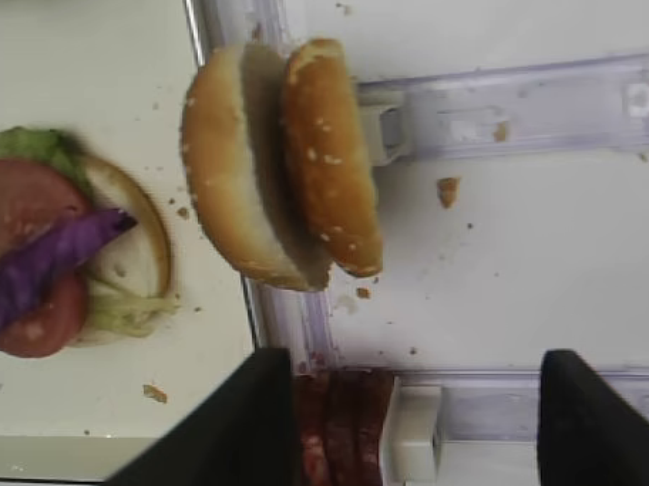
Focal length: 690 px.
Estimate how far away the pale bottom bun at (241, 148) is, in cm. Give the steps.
Physical size ~ 7.7 cm
Opposite edges: (219, 51), (273, 285)
Apparent size = sqrt((273 - 219)**2 + (285 - 51)**2) = 240 px
Distance from the camera = focal length * physical size / apparent size = 690 * 7.7 / 240 = 22.1 cm
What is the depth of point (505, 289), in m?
0.297
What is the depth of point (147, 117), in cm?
30.5
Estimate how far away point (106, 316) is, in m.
0.308
